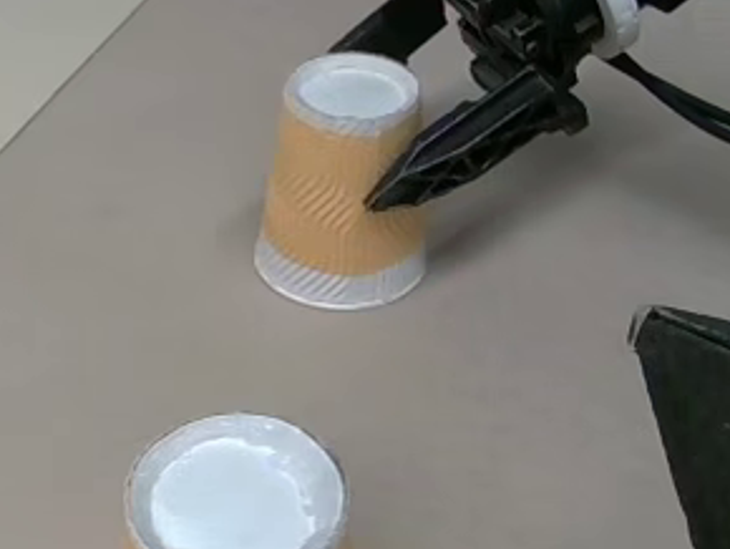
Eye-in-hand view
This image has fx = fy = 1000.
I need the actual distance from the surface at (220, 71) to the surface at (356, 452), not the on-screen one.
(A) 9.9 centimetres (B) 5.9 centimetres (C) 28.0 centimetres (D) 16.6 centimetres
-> C
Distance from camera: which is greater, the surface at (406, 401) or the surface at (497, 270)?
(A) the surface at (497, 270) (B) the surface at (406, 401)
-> A
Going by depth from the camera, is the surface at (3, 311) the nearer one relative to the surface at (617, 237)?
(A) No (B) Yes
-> B
